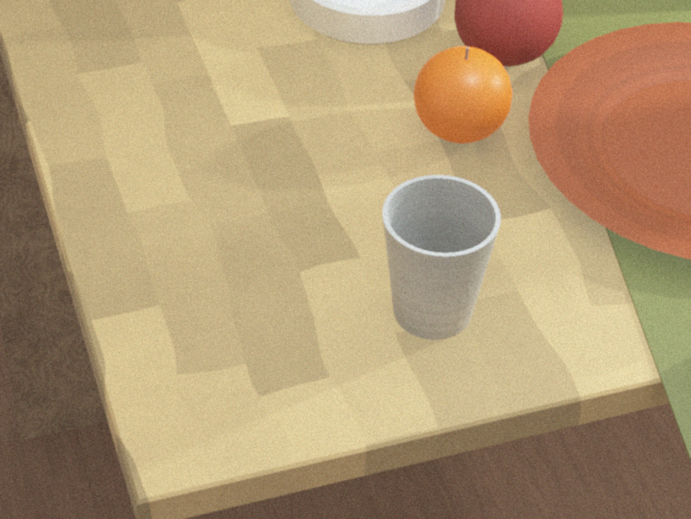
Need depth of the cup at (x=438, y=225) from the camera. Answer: about 1.14 m
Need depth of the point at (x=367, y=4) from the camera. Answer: about 1.33 m
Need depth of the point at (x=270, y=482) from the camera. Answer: about 1.06 m
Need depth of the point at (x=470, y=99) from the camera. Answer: about 1.23 m
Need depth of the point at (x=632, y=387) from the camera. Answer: about 1.11 m
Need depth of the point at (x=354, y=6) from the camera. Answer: about 1.33 m
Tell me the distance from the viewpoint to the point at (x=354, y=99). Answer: about 1.30 m
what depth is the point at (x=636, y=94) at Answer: about 1.31 m
